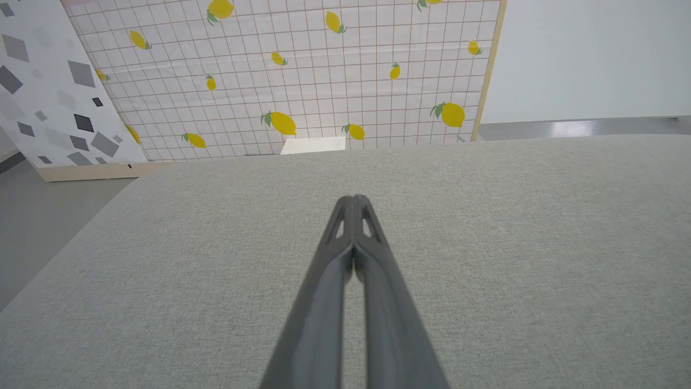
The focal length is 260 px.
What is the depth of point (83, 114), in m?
0.936
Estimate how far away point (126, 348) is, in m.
0.211
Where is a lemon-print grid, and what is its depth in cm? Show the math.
Pixel: (332, 88)
Edges: (107, 80), (483, 80)
Size in the image = 483 - 107 = 376 px
True size ≈ 125.2 cm
Depth = focal length * true size / size in the image = 260 * 125.2 / 376 = 86.6 cm
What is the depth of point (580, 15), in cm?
83.8
